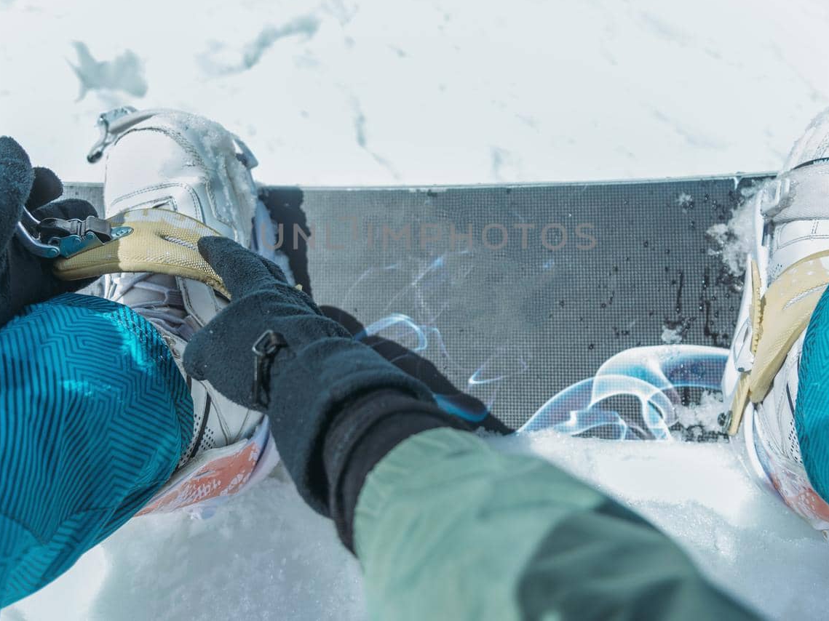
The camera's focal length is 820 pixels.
(1) So how far is the binding ratchet buckle at x=65, y=234 from the binding strap at x=782, y=320?
(1) 0.57 m (2) 0.27 m
Solution: (1) 0.57 m
(2) The binding ratchet buckle at x=65, y=234 is how far from the camera?
(1) 0.63 m (2) 0.99 m
Solution: (1) 0.63 m
(3) How far is the black glove at x=286, y=363 from pixel x=463, y=302?
(1) 0.49 m (2) 1.08 m (3) 0.22 m (4) 0.10 m
Solution: (1) 0.49 m
